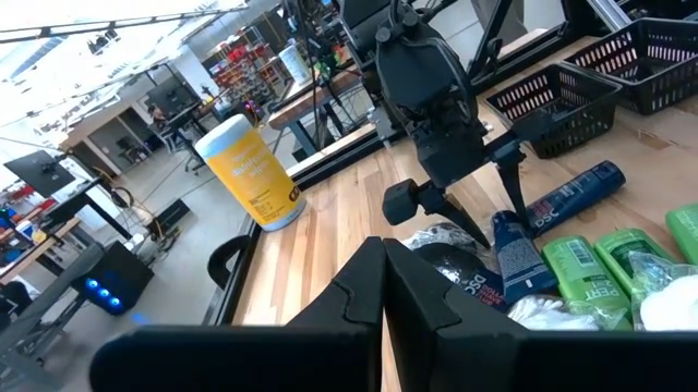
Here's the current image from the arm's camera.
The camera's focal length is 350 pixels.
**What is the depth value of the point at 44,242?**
10.2 ft.

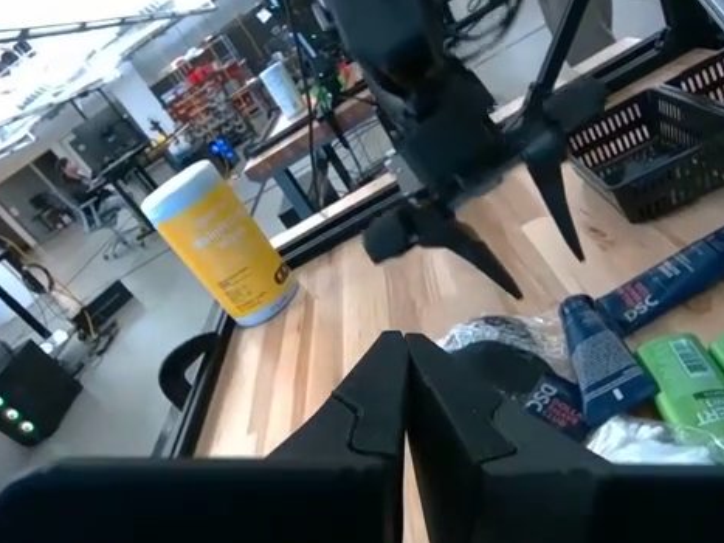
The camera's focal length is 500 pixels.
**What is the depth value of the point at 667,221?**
1.4 ft.

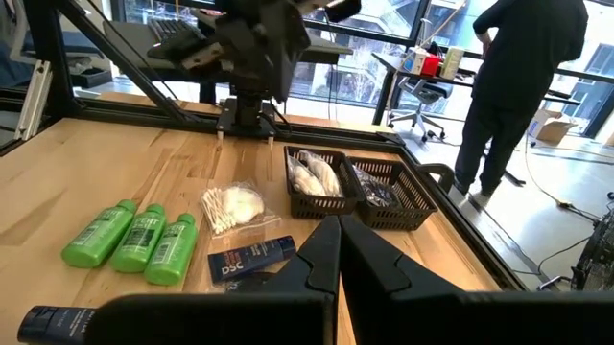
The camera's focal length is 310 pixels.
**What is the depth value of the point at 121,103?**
2.2 ft.

